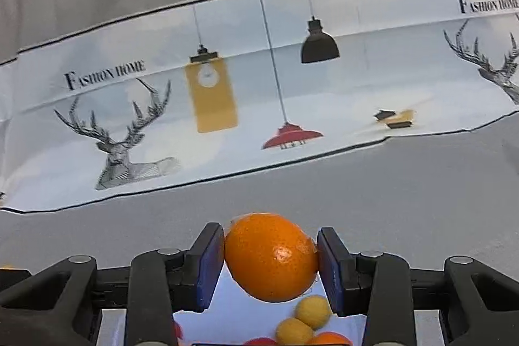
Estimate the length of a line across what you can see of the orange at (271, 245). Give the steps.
True size ≈ 3.1 cm
Opposite edges: (271, 213), (271, 302)
Size in the image = 302 − 213 = 89 px
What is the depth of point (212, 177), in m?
0.50
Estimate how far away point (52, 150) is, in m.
0.59
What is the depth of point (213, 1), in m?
0.56
